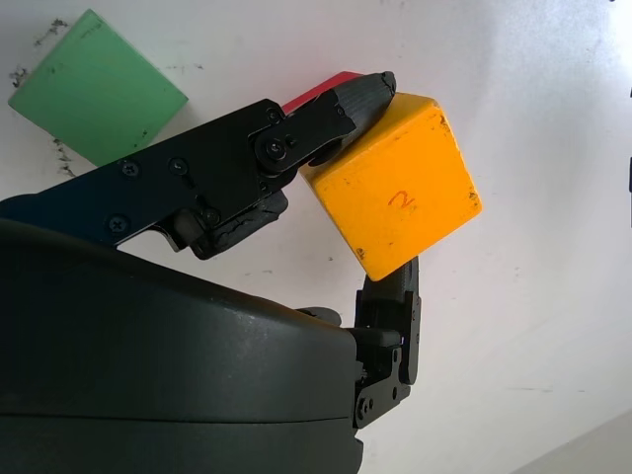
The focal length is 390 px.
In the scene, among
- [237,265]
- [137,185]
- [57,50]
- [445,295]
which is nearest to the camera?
[137,185]

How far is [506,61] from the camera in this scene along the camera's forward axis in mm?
280

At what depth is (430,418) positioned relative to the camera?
45.1 centimetres

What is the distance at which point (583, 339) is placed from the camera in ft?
1.704

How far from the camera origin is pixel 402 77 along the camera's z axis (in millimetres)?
254

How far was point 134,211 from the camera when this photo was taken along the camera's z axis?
0.242 feet

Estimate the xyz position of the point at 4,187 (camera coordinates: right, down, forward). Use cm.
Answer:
(-16.2, -2.6, 19.4)

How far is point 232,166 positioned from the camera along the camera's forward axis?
0.283ft

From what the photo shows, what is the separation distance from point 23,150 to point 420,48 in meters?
0.234

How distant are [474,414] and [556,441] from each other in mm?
271

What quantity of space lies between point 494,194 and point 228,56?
24.3 centimetres

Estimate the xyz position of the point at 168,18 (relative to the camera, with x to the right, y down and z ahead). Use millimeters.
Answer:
(-78, -110, 192)

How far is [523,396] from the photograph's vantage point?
52.1cm

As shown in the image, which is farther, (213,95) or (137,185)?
(213,95)

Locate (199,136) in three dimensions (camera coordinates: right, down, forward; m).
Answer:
(-0.027, -0.022, 0.082)

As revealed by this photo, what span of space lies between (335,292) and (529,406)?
408 mm

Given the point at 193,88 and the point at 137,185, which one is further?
the point at 193,88

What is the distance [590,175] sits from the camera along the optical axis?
0.374 metres

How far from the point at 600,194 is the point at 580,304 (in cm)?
15.5

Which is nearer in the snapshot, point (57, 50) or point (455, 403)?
point (57, 50)

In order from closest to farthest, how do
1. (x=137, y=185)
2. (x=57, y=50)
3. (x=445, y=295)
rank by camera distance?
(x=137, y=185) < (x=57, y=50) < (x=445, y=295)

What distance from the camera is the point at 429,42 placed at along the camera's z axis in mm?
251

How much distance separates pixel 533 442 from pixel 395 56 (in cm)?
62.7
